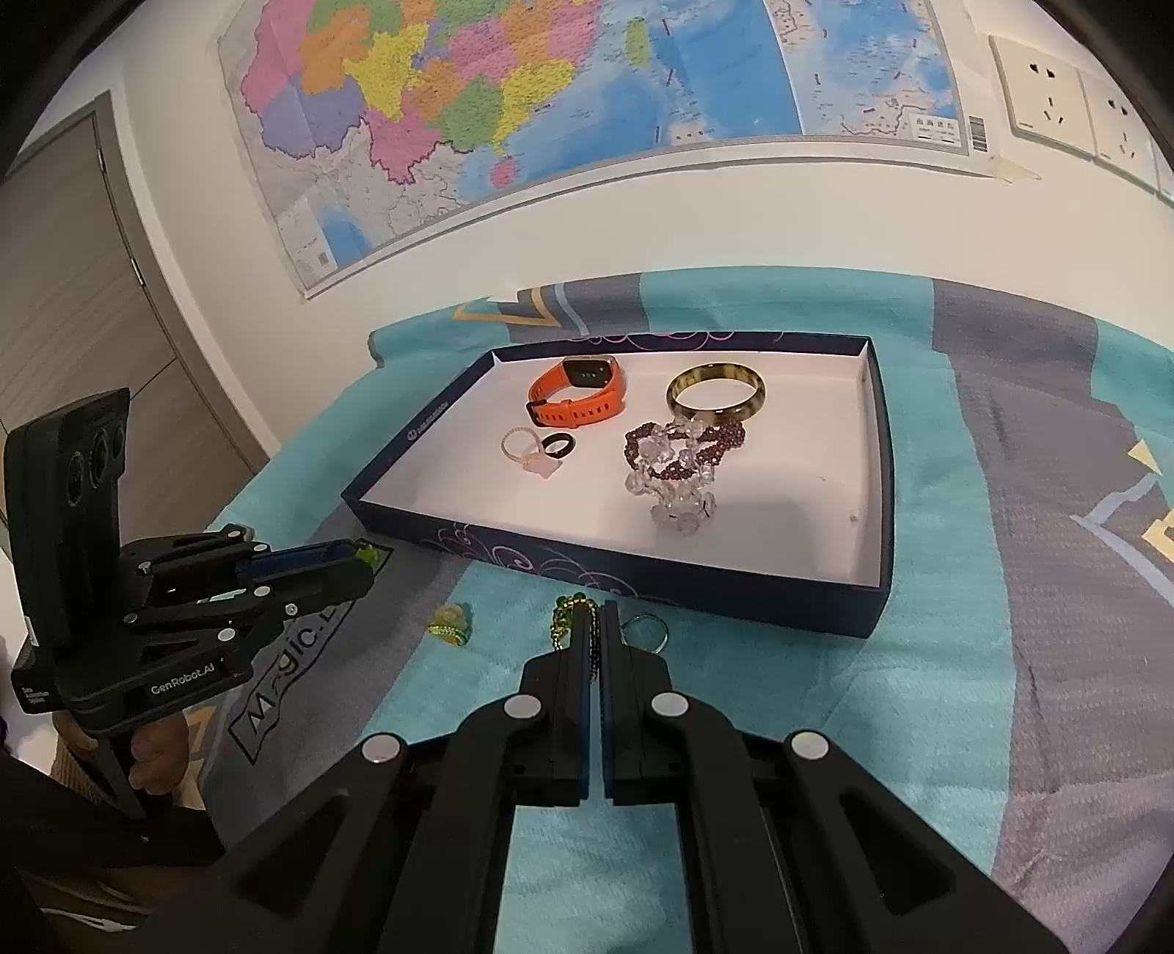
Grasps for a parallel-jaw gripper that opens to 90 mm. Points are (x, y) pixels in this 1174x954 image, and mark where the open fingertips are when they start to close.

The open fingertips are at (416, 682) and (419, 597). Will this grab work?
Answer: No

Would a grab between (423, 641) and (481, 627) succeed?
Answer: Yes

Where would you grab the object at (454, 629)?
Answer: [[432, 591], [473, 670]]

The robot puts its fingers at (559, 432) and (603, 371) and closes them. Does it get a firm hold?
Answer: Yes

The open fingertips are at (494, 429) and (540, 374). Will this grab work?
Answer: No

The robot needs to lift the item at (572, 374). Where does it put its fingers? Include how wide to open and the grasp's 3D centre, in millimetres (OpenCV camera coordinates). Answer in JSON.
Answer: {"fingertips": [[519, 426], [633, 374]], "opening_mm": 88, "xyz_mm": [-8, -74, 303]}

